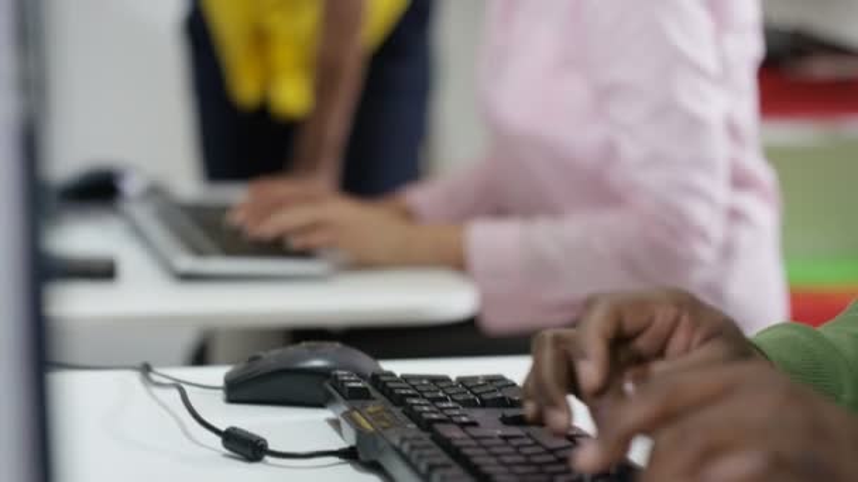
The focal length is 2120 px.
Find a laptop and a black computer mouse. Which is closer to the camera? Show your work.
Laptop: pixel (213, 243), depth ≈ 229.9 cm
Black computer mouse: pixel (294, 374), depth ≈ 166.9 cm
Comparison: 166.9 < 229.9
Answer: black computer mouse
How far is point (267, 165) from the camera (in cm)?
298.1
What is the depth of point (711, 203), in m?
2.174
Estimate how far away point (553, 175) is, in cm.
228.3
